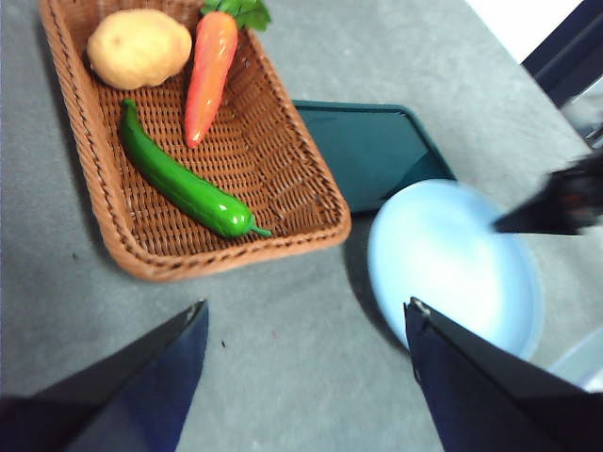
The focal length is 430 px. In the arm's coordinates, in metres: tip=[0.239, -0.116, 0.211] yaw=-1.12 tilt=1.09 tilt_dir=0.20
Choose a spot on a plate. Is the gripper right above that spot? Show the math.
Plate: at (452, 268)
Spot straight below the gripper: (176, 445)
Gap right in the picture ~ 0.272 m
Gap up in the picture ~ 0.204 m
Picture right, in the arm's axes = (cos(yaw), sin(yaw)) = (cos(-1.12), sin(-1.12)) = (0.436, -0.900)
Picture up, in the arm's axes = (-sin(yaw), cos(yaw)) = (0.900, 0.436)
Move = gap right * picture right + gap up * picture up = 0.272 * (0.436, -0.900) + 0.204 * (0.900, 0.436) = (0.302, -0.156) m
Target = tip + move = (0.239, -0.116) + (0.302, -0.156) = (0.541, -0.272) m
Distance to move = sqrt(0.302**2 + (-0.156)**2) = 0.340 m
Lined up (within 0.02 m)? 0.340 >= 0.02, so no
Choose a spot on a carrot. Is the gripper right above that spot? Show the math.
Carrot: at (209, 71)
Spot straight below the gripper: (176, 445)
Gap right in the picture ~ -0.040 m, after correcting for the viewing angle (in raw pixels, the point is right of the landing spot)
Gap up in the picture ~ 0.297 m
Picture right, in the arm's axes = (cos(yaw), sin(yaw)) = (cos(-1.12), sin(-1.12)) = (0.436, -0.900)
Picture up, in the arm's axes = (-sin(yaw), cos(yaw)) = (0.900, 0.436)
Move = gap right * picture right + gap up * picture up = -0.040 * (0.436, -0.900) + 0.297 * (0.900, 0.436) = (0.250, 0.165) m
Target = tip + move = (0.239, -0.116) + (0.250, 0.165) = (0.489, 0.049) m
Distance to move = sqrt(0.250**2 + 0.165**2) = 0.300 m
Lined up (within 0.02 m)? 0.300 >= 0.02, so no
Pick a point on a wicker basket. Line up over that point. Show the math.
Wicker basket: at (227, 252)
Spot straight below the gripper: (176, 445)
Gap right in the picture ~ 0.000 m
Gap up in the picture ~ 0.105 m
Picture right, in the arm's axes = (cos(yaw), sin(yaw)) = (cos(-1.12), sin(-1.12)) = (0.436, -0.900)
Picture up, in the arm's axes = (-sin(yaw), cos(yaw)) = (0.900, 0.436)
Move = gap right * picture right + gap up * picture up = 0.000 * (0.436, -0.900) + 0.105 * (0.900, 0.436) = (0.095, 0.046) m
Target = tip + move = (0.239, -0.116) + (0.095, 0.046) = (0.334, -0.070) m
Distance to move = sqrt(0.095**2 + 0.046**2) = 0.106 m
Lined up to begin with (within 0.02 m)? 0.106 >= 0.02, so no
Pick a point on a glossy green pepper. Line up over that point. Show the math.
Glossy green pepper: at (184, 184)
Spot straight below the gripper: (176, 445)
Gap right in the picture ~ -0.037 m
Gap up in the picture ~ 0.174 m
Picture right, in the arm's axes = (cos(yaw), sin(yaw)) = (cos(-1.12), sin(-1.12)) = (0.436, -0.900)
Picture up, in the arm's axes = (-sin(yaw), cos(yaw)) = (0.900, 0.436)
Move = gap right * picture right + gap up * picture up = -0.037 * (0.436, -0.900) + 0.174 * (0.900, 0.436) = (0.140, 0.109) m
Target = tip + move = (0.239, -0.116) + (0.140, 0.109) = (0.379, -0.007) m
Distance to move = sqrt(0.140**2 + 0.109**2) = 0.177 m
Lined up to begin with (within 0.02 m)? 0.177 >= 0.02, so no
